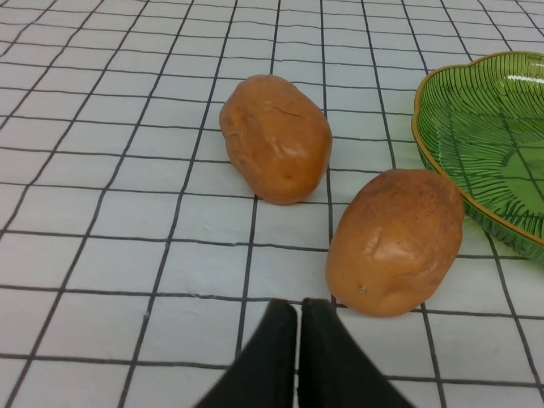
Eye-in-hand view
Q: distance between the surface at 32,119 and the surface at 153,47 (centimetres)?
15 cm
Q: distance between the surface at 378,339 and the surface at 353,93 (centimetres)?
25 cm
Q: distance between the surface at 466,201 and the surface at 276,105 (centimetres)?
13 cm
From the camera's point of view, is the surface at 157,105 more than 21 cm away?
Yes
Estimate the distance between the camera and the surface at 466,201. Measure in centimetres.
30 cm
